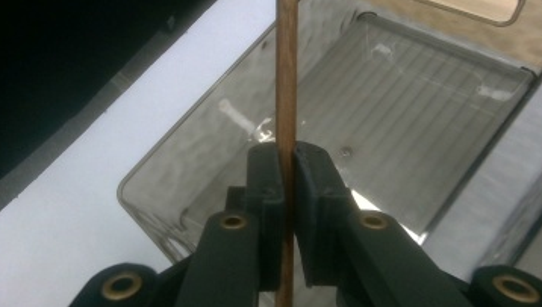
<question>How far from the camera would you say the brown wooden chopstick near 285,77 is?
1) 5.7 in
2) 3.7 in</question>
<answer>2</answer>
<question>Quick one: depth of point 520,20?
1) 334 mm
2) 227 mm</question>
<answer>2</answer>
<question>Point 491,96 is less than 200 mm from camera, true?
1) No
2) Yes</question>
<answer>1</answer>
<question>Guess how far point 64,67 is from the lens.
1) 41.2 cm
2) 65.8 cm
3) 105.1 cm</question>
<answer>3</answer>
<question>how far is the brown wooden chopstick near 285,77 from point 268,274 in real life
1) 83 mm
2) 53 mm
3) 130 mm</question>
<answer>2</answer>
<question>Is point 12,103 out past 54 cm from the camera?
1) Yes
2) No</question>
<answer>1</answer>
